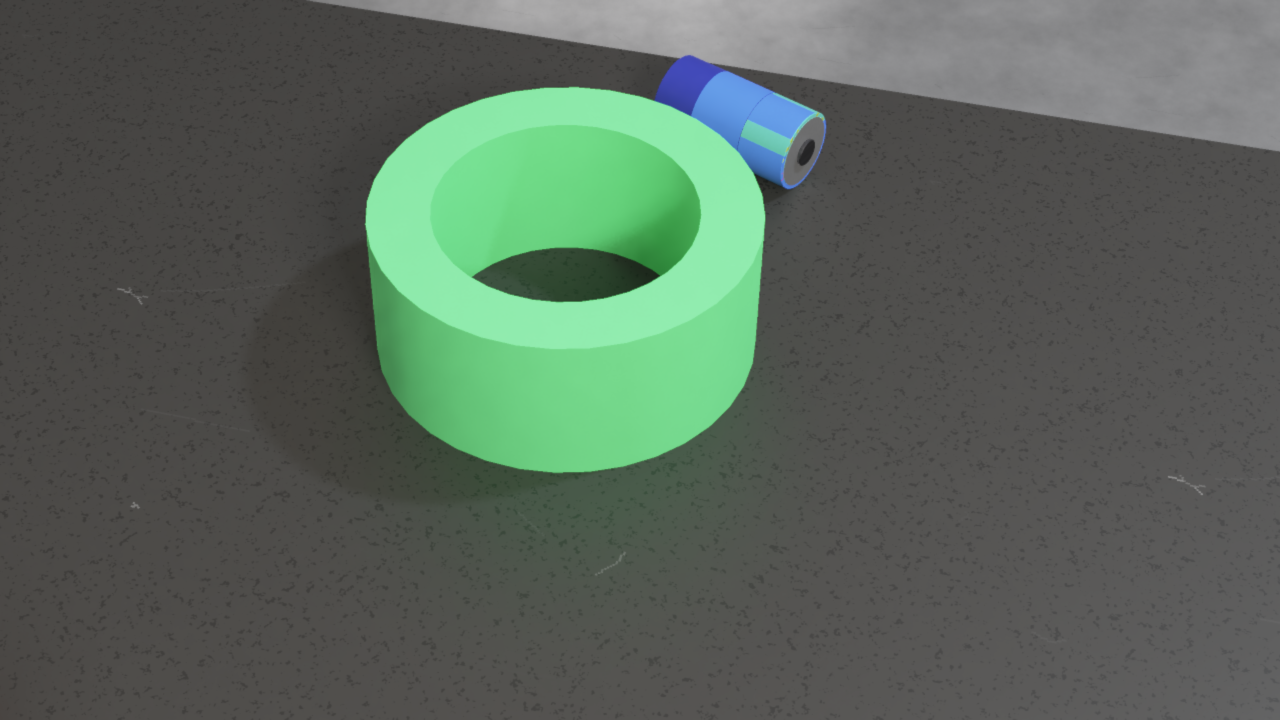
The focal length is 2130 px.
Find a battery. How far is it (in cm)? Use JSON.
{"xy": [747, 119], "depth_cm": 66.8}
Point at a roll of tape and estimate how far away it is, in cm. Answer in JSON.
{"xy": [565, 354], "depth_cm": 55.9}
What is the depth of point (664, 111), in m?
0.630
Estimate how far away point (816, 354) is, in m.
0.627
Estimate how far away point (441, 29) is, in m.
0.737
